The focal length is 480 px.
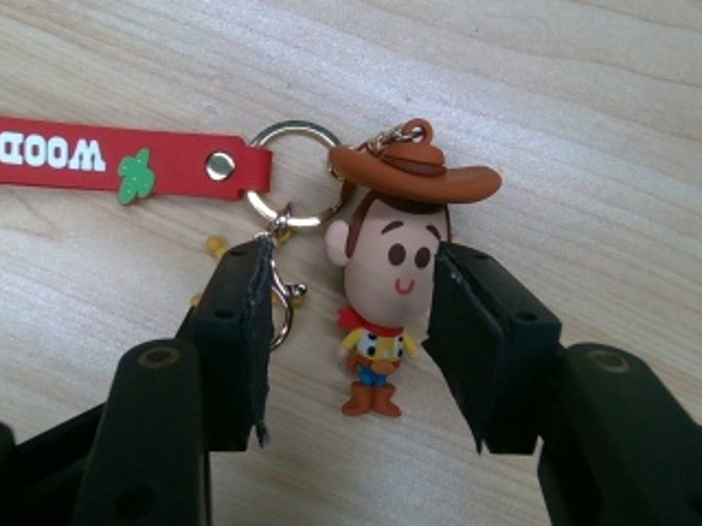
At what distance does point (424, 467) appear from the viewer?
0.14 m

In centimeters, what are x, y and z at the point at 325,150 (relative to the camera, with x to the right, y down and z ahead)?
(-0.7, -3.1, 13.2)

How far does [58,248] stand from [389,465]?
0.361ft

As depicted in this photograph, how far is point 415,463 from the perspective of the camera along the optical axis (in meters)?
0.14

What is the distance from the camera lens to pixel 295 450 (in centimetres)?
13.3

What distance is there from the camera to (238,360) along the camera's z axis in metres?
0.07

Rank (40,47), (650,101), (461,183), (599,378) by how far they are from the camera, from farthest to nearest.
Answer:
(650,101), (40,47), (461,183), (599,378)

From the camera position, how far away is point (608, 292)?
14.5cm

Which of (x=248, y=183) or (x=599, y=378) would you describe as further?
(x=248, y=183)

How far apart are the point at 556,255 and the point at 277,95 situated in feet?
0.30

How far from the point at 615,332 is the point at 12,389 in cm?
17.1

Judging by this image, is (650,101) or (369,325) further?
(650,101)

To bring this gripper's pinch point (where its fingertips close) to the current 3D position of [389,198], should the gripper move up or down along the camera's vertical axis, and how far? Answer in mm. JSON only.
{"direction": "up", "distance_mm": 20}

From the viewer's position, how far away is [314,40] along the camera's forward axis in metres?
0.13

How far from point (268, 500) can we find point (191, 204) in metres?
0.09

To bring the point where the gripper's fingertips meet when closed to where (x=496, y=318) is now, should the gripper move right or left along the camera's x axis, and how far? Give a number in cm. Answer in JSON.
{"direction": "right", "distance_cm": 2.3}

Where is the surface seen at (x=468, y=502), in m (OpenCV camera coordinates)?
(0.034, 0.070, 0.141)

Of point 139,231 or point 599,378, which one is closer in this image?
point 599,378

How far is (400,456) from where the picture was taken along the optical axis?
0.14m

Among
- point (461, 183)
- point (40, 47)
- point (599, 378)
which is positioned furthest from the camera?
point (40, 47)

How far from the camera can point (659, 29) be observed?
0.477 feet

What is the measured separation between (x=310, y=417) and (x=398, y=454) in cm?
2.8

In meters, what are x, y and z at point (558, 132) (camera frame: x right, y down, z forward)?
(0.059, -0.038, 0.141)

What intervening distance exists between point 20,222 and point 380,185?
0.10 m

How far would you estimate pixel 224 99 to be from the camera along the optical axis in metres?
0.13

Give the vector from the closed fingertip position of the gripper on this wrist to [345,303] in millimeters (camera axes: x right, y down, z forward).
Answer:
(-1, 5, 21)

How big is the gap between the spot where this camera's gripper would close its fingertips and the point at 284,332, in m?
0.03
